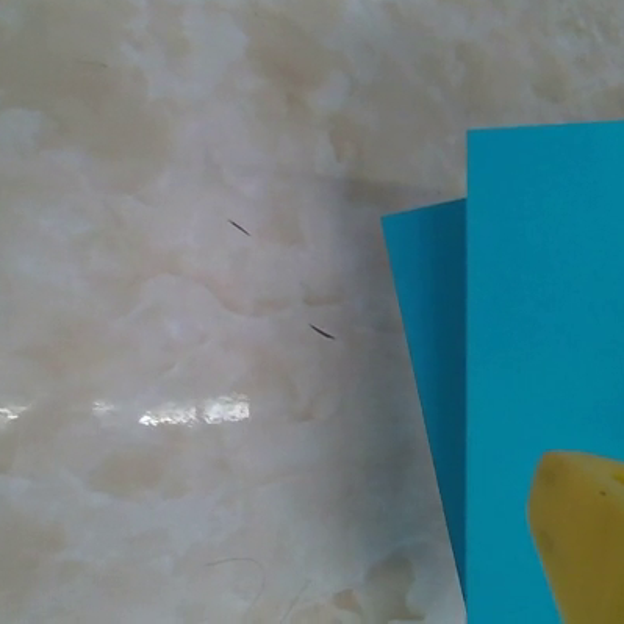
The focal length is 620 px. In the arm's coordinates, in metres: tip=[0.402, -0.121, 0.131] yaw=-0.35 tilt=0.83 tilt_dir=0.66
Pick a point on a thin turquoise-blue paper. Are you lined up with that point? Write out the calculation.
Thin turquoise-blue paper: at (602, 318)
Where the gripper would land, going straight down: (51, 431)
Gap right in the image: about 0.120 m
Gap up in the image: about 0.033 m
Image right, in the arm's axes = (cos(yaw), sin(yaw)) = (cos(-0.35), sin(-0.35)) = (0.939, -0.343)
Image up, in the arm's axes = (-sin(yaw), cos(yaw)) = (0.343, 0.939)
Move = gap right * image right + gap up * image up = 0.120 * (0.939, -0.343) + 0.033 * (0.343, 0.939) = (0.124, -0.010) m
Goal = tip + move = (0.402, -0.121) + (0.124, -0.010) = (0.526, -0.131) m
Distance to move = sqrt(0.124^2 + (-0.010)^2) = 0.124 m
Lined up (within 0.02 m)? 0.124 >= 0.02, so no
